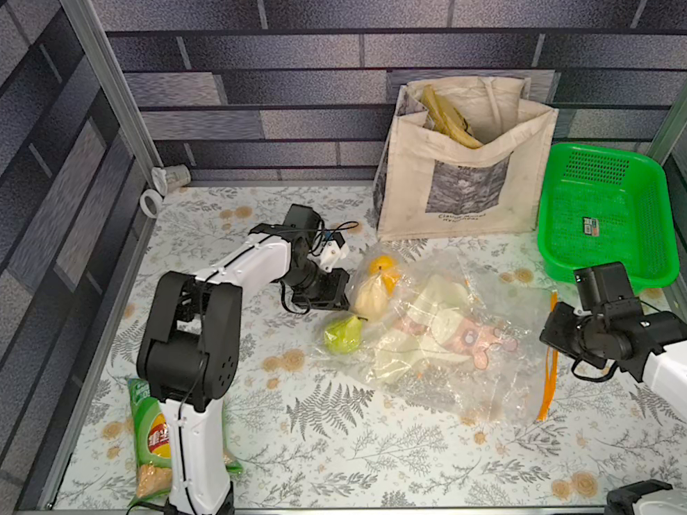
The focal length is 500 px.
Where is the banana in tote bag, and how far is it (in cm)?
(447, 118), 96.5 cm
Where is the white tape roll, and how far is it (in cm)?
(164, 179), 117.2 cm
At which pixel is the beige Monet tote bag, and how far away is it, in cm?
(427, 183), 99.5 cm
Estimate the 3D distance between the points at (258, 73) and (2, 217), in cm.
52.9
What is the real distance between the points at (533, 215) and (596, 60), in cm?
34.1
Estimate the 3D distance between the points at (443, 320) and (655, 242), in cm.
50.6
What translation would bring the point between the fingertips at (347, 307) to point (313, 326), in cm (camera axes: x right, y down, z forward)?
-6.8, 4.2, 2.1
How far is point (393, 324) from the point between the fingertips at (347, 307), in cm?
9.4
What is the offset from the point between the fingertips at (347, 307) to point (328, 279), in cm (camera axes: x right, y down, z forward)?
-3.0, -6.2, -8.2
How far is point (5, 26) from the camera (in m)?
0.750
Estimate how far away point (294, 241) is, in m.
0.751
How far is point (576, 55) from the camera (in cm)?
102.0
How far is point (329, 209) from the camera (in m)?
1.192
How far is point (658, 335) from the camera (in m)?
0.575
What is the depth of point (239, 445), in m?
0.851
